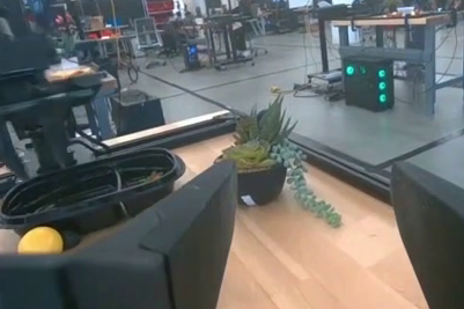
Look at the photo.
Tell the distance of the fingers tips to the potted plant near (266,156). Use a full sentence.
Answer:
Distance from the claw tips to the potted plant near (266,156) is estimated at 38.9 centimetres.
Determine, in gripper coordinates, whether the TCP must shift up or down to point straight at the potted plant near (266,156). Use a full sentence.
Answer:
In the end effector's frame, pointing straight at the potted plant near (266,156) requires the gripper to move down.
